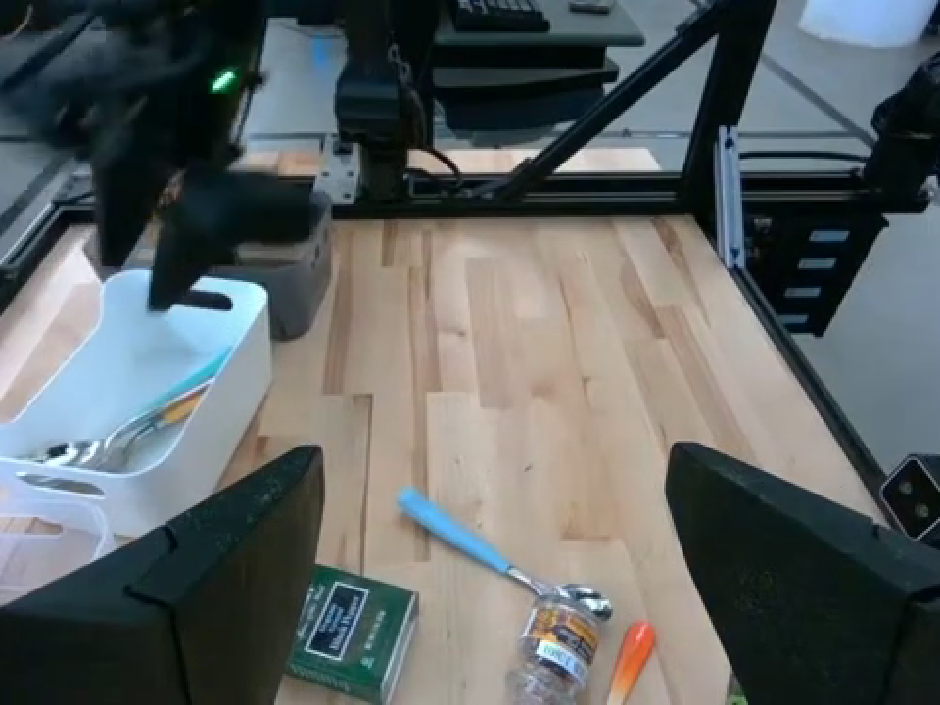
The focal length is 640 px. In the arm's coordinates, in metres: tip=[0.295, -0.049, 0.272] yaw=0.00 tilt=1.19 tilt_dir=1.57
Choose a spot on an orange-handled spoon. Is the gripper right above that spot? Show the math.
Orange-handled spoon: at (641, 635)
Spot straight below the gripper: below the image
Error right in the image ~ 0.108 m
Error up in the image ~ 0.099 m
Image right, in the arm's axes = (cos(yaw), sin(yaw)) = (cos(0.00), sin(0.00)) = (1.000, 0.000)
Image up, in the arm's axes = (-sin(yaw), cos(yaw)) = (0.000, 1.000)
Move = error right * image right + error up * image up = 0.108 * (1.000, 0.000) + 0.099 * (0.000, 1.000) = (0.108, 0.099) m
New position = tip + move = (0.295, -0.049) + (0.108, 0.099) = (0.403, 0.050) m
Distance to move = sqrt(0.108**2 + 0.099**2) = 0.147 m
Lined up (within 0.02 m)? 0.147 >= 0.02, so no
